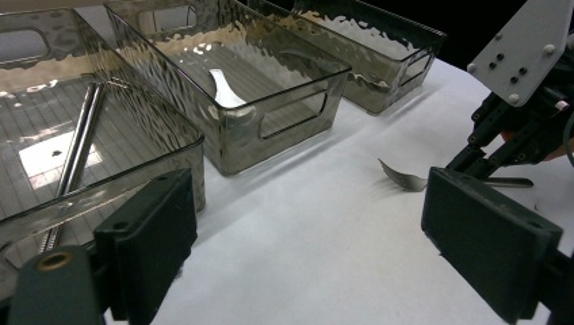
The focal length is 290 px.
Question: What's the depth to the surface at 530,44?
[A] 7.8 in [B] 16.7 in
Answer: A

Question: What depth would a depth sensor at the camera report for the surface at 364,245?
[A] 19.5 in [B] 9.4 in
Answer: B

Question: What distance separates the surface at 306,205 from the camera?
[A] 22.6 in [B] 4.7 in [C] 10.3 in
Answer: C

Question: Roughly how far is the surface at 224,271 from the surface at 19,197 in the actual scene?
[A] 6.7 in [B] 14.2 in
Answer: A

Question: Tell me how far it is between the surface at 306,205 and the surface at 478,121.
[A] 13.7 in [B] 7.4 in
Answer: B

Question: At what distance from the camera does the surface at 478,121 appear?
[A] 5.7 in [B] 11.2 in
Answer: B

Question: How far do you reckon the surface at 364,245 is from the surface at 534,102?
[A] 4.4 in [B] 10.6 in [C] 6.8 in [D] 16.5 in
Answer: C

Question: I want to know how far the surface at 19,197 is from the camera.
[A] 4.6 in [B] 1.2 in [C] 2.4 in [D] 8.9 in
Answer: D

